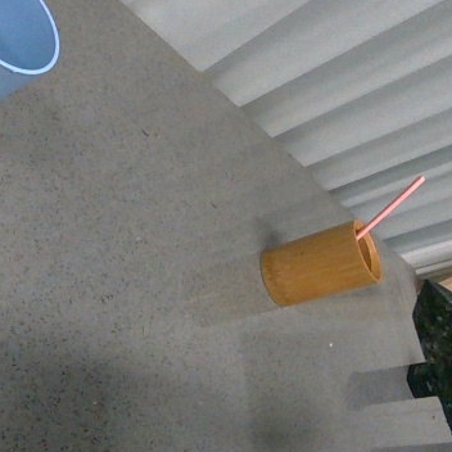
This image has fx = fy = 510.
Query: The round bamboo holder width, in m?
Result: 0.073 m
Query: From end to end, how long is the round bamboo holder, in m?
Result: 0.143 m
